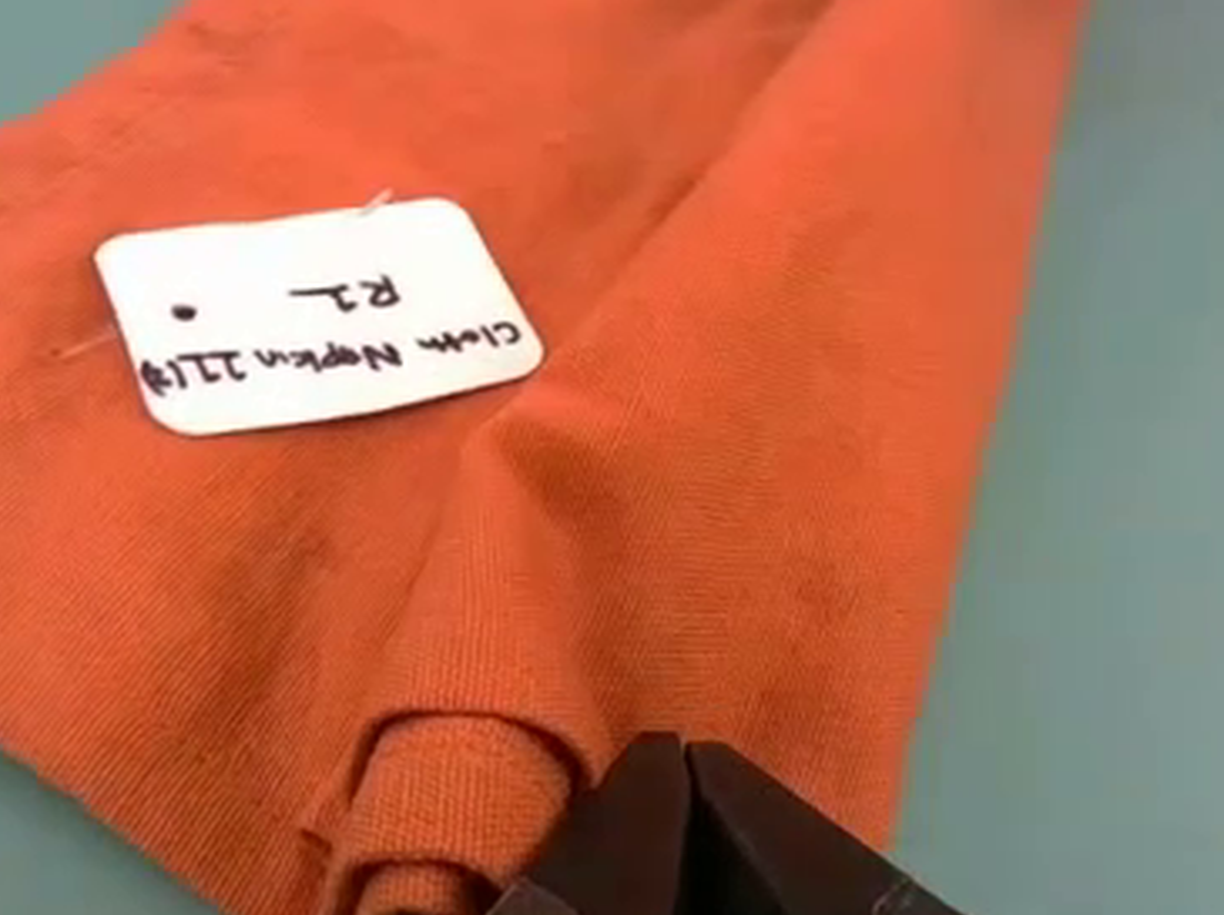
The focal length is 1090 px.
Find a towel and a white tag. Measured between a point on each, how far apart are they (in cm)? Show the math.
Towel: at (316, 635), depth ≈ 12.7 cm
White tag: at (340, 313), depth ≈ 14.8 cm
Difference across the image ≈ 4.3 cm
Depth difference = 14.8 - 12.7 = 2.1 cm
Distance = √(difference across the image² + depth difference²) = √(4.3² + 2.1²) = 4.8 cm
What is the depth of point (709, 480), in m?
0.13
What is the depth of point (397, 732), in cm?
10.4
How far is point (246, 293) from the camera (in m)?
0.15
